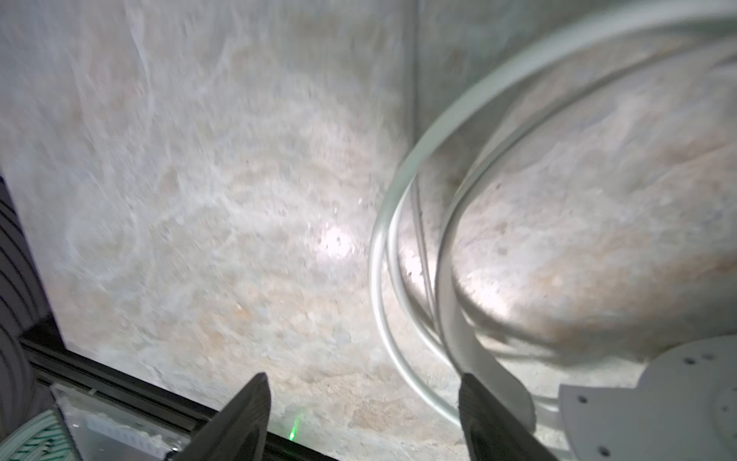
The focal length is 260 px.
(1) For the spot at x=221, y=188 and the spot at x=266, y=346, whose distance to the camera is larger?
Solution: The spot at x=266, y=346.
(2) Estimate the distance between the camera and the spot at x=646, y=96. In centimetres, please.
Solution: Roughly 10.4 cm.
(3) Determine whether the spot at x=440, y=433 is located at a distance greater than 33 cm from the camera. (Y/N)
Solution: N.
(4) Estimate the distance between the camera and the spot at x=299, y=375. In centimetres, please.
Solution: Roughly 21.6 cm.
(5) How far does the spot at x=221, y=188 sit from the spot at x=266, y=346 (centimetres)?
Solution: Roughly 12.2 cm.
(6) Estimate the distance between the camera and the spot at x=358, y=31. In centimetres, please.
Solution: Roughly 11.4 cm.
